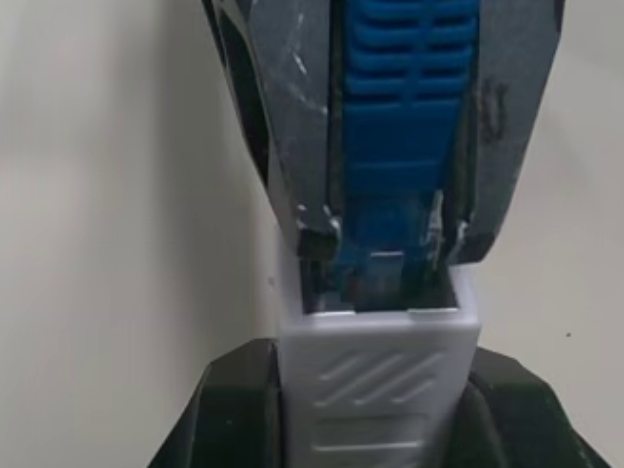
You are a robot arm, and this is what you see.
spatial distance the white coupler at x=375, y=404 to the spot at pixel x=605, y=198 = 3.2 in
distance camera to the spot at pixel x=29, y=18 = 7.1 in
depth of the spot at pixel x=429, y=309 = 3.0 in
depth of the white coupler at x=375, y=404 = 3.2 in
line length the spot at pixel x=429, y=309 to the spot at pixel x=145, y=290 = 2.4 in
the spot at pixel x=605, y=198 or the spot at pixel x=174, y=349 farther away = The spot at pixel x=605, y=198
the spot at pixel x=390, y=238 camera distance = 3.0 in
Distance (the spot at pixel x=390, y=238, the spot at pixel x=29, y=18) = 5.5 in
